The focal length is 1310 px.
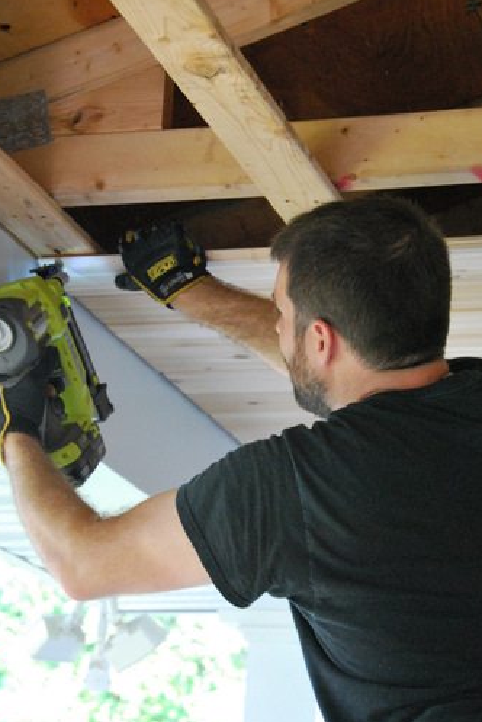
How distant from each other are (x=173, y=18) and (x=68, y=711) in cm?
1238

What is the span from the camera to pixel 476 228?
3265 mm

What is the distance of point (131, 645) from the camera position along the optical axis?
14.9 ft

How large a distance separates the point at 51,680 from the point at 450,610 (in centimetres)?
1256

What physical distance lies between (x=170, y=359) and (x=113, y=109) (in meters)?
1.13

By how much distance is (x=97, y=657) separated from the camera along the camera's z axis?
4638mm

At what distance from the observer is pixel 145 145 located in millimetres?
2842

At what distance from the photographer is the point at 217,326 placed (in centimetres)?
292

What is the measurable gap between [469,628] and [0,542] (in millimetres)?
4104

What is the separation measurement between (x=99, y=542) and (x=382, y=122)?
118 centimetres

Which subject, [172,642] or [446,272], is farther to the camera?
[172,642]

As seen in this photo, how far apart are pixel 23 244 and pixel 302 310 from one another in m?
1.20

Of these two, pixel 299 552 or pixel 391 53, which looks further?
pixel 391 53

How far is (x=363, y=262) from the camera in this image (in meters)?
2.05

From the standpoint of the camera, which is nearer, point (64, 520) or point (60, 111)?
point (64, 520)

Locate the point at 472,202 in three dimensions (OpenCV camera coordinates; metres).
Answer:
(0.58, -0.39, 3.26)

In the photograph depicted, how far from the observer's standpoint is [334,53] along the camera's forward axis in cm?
314

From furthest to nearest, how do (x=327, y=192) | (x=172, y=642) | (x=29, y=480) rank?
(x=172, y=642)
(x=327, y=192)
(x=29, y=480)

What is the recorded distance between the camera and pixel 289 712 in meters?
5.34

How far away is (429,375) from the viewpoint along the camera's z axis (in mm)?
2069

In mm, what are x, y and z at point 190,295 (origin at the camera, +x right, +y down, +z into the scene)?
(-111, -145, 2914)

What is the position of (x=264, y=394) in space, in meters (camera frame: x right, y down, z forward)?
(0.08, 0.11, 4.19)

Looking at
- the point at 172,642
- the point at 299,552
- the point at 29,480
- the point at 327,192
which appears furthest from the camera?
the point at 172,642
